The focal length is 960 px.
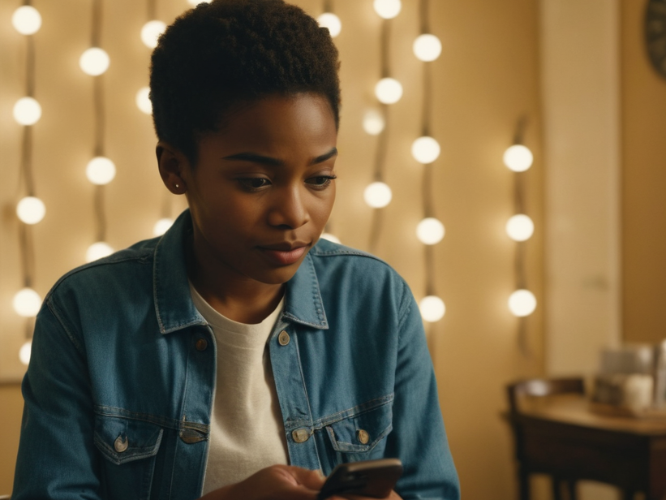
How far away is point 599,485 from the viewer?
3.50 meters

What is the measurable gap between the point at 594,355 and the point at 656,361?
804mm

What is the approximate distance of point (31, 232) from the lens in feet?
9.88

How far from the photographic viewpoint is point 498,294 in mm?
3597

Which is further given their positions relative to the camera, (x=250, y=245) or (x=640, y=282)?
(x=640, y=282)

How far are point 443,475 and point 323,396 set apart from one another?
0.55 ft

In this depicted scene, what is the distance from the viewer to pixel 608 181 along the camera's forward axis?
3.43m

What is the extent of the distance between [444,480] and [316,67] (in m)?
0.49

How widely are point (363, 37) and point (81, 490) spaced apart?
261 centimetres

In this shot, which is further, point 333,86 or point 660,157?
point 660,157

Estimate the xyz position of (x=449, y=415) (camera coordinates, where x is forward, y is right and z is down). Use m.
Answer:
(3.50, 0.43, 0.61)

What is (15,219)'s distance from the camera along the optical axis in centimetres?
300

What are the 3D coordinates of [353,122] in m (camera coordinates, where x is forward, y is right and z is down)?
(3.37, 0.07, -0.45)

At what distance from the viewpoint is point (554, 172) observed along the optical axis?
363cm

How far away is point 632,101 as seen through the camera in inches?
132

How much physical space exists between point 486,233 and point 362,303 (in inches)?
96.9

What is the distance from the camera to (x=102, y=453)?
105 cm

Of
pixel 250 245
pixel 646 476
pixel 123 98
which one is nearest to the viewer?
pixel 250 245

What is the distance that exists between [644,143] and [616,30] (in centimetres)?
43

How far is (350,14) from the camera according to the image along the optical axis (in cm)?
339

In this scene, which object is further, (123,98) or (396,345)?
(123,98)

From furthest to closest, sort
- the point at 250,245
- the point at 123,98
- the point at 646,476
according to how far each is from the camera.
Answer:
the point at 123,98 > the point at 646,476 > the point at 250,245

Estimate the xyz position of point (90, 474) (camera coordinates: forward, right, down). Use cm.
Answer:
(102, -25, 24)
